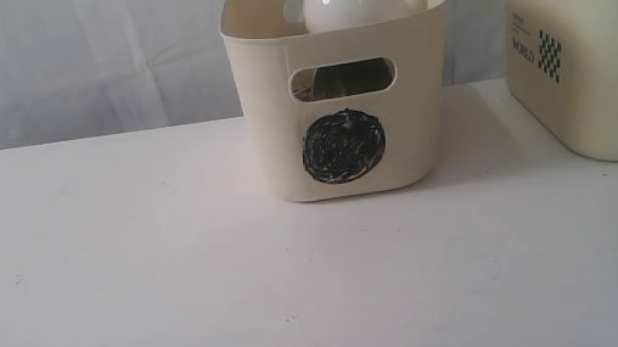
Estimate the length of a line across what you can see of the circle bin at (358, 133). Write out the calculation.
Actual span ~ 15.9 cm
Opposite edges: (240, 96), (442, 96)
Span in pixels = 442 - 240 = 202 px
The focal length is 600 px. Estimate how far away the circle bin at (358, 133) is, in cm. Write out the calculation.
Depth = focal length * actual span / span in pixels = 600 * 15.9 / 202 = 47.2 cm
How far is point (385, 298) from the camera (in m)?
0.398
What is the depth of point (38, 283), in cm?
47.9
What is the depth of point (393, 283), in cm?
41.1
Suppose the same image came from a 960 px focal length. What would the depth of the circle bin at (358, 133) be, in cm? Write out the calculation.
Depth = focal length * actual span / span in pixels = 960 * 15.9 / 202 = 75.6 cm
